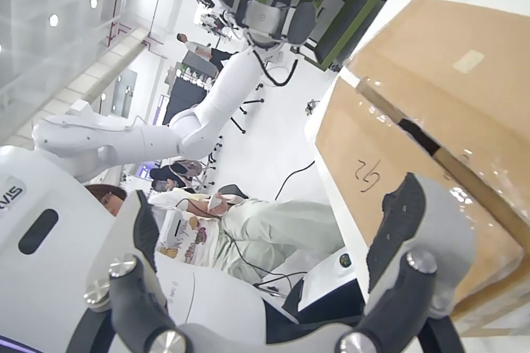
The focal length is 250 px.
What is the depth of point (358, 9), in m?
1.610
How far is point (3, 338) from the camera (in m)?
0.272
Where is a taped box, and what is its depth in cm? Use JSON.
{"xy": [503, 107], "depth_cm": 16.6}
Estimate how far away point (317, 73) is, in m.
2.332
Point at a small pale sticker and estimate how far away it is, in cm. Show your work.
Location: (470, 60)
Endpoints: (458, 70), (479, 52)
Apparent size = sqrt((479 - 458)**2 + (70 - 52)**2) = 28 px
Real size ~ 2.2 cm
Distance = focal length * real size / apparent size = 250 * 2.2 / 28 = 19.6 cm
